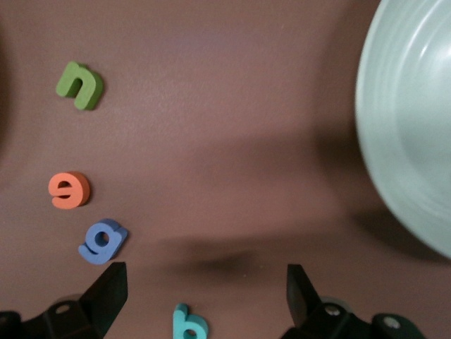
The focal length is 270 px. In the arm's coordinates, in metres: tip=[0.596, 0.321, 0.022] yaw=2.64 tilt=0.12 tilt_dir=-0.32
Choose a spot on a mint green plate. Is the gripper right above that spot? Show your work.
Mint green plate: at (403, 95)
Going straight down, the gripper lands at: (215, 251)
Error right in the image ≈ 0.111 m
Error up in the image ≈ 0.101 m
Image right, in the arm's axes = (cos(yaw), sin(yaw)) = (cos(2.64), sin(2.64)) = (-0.877, 0.481)
Image up, in the arm's axes = (-sin(yaw), cos(yaw)) = (-0.481, -0.877)
Move = error right × image right + error up × image up = 0.111 × (-0.877, 0.481) + 0.101 × (-0.481, -0.877) = (-0.146, -0.035) m
Goal = tip + move = (0.596, 0.321) + (-0.146, -0.035) = (0.450, 0.286) m
Distance to move = √((-0.146)² + (-0.035)²) = 0.150 m
Lined up (within 0.02 m)? 0.150 ≥ 0.02, so no
